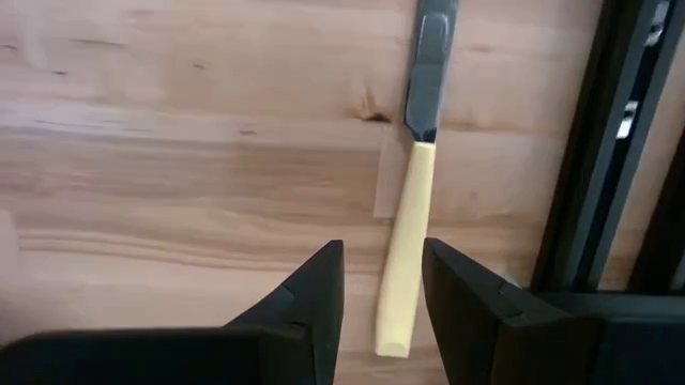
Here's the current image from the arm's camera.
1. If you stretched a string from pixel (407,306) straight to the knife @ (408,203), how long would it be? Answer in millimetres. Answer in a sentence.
The straight-line distance between pixel (407,306) and the knife @ (408,203) is 52mm.
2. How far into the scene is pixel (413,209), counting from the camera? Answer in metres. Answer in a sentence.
The camera is separated from pixel (413,209) by 0.163m.
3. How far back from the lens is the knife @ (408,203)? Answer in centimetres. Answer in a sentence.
The range from the camera to the knife @ (408,203) is 16.4cm.
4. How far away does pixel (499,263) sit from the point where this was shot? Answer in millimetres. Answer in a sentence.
From the lens, pixel (499,263) is about 180mm away.
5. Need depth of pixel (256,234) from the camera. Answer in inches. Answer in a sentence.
In this image, the depth of pixel (256,234) is roughly 6.6in.
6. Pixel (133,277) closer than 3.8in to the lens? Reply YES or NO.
NO
